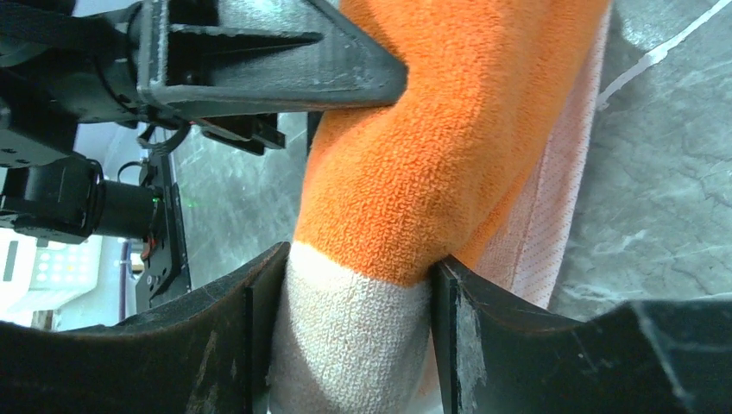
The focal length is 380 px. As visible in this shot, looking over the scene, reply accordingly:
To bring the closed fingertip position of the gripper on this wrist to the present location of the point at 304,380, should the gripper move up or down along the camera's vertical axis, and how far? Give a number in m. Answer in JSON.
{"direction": "down", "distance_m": 0.034}

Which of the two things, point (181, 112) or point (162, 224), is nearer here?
point (181, 112)

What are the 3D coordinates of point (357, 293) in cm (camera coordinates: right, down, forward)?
(-0.4, 2.6, 11.2)

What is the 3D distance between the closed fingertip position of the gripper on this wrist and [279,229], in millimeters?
157

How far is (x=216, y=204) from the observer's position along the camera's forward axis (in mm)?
370

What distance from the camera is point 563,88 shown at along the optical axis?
0.139 meters

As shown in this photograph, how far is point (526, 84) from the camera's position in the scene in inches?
5.05

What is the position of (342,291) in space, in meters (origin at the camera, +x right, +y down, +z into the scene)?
(-0.009, 0.026, 0.112)

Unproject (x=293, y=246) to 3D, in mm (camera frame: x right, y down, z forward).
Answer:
(-26, 14, 126)

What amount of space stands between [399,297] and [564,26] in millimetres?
111

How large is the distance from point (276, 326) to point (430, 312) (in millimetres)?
50

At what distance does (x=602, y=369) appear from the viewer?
3.9 cm

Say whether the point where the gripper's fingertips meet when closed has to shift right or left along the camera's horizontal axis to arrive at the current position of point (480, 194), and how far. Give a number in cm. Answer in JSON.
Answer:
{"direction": "right", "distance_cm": 4.2}

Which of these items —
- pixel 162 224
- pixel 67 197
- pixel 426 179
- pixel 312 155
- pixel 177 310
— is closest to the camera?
pixel 177 310

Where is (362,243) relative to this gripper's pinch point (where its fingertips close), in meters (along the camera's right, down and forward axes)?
(0.003, -0.007, -0.036)

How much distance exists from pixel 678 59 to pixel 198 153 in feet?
1.385

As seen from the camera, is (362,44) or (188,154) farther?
(188,154)

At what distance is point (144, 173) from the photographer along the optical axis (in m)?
0.492

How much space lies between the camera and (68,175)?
36.4cm

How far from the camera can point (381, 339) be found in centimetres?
11.2

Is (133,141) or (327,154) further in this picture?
(133,141)

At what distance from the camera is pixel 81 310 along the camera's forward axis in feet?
2.033

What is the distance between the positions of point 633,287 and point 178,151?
1.579 feet

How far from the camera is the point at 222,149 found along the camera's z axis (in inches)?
15.09

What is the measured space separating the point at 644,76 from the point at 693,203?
53 millimetres

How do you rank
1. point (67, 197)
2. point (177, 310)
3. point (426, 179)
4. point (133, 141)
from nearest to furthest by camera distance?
point (177, 310)
point (426, 179)
point (67, 197)
point (133, 141)

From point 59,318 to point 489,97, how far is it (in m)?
0.902
